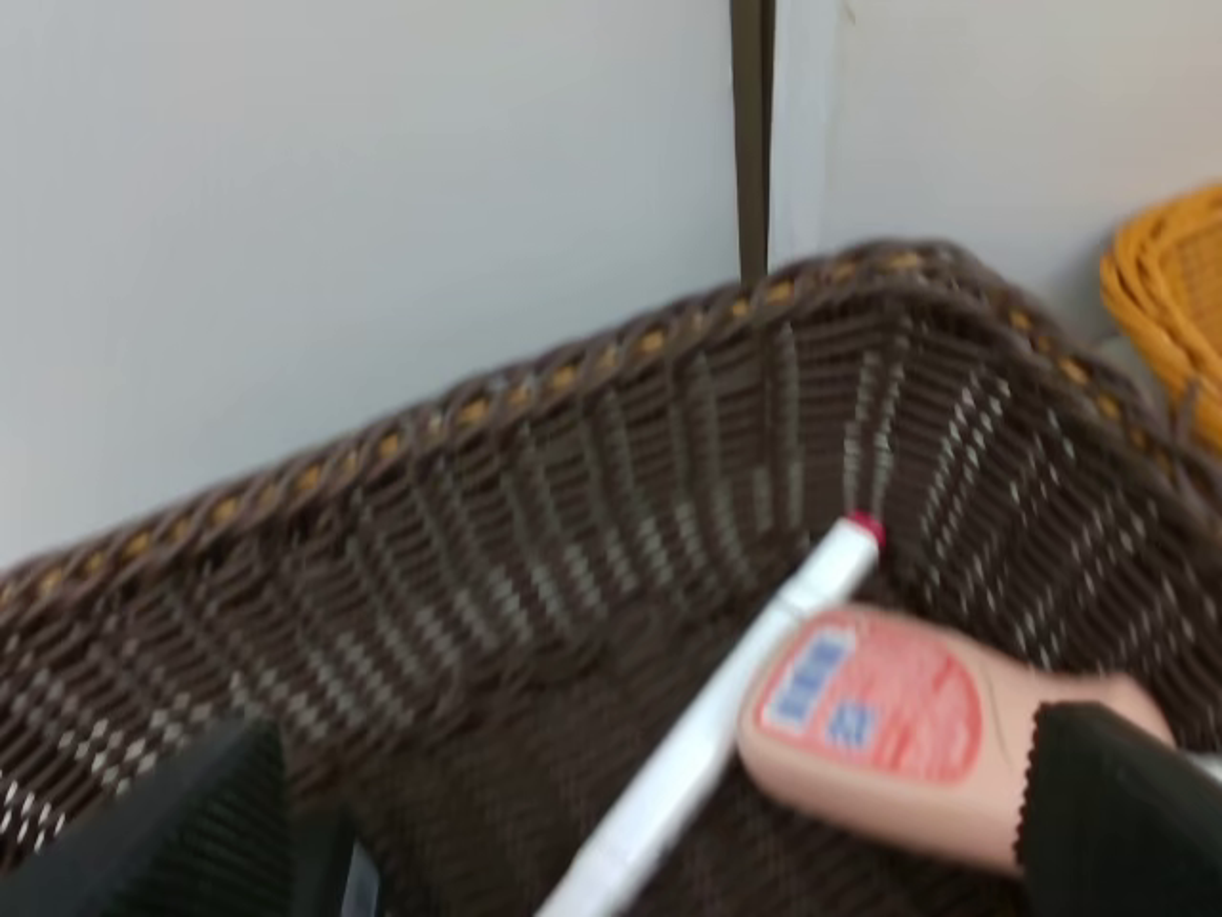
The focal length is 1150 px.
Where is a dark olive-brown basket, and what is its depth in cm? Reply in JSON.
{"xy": [571, 478], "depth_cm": 29.5}
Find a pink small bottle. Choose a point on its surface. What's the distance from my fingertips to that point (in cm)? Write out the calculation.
Where the fingertips would meet: pixel (653, 748), depth ≈ 12.4 cm
Pink small bottle: pixel (898, 726), depth ≈ 26.1 cm
Ahead = object depth - fingertip depth = 26.1 - 12.4 = 13.7 cm
Right of the fingertips ≈ 5.9 cm
Down from the fingertips ≈ 2.8 cm
Distance = √(ahead² + right² + down²) = √(13.7² + 5.9² + 2.8²) = 15.2 cm
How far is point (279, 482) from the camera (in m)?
0.273
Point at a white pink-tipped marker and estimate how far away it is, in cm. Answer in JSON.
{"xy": [726, 726], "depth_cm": 29.2}
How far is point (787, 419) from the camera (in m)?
0.308
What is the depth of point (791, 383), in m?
0.301
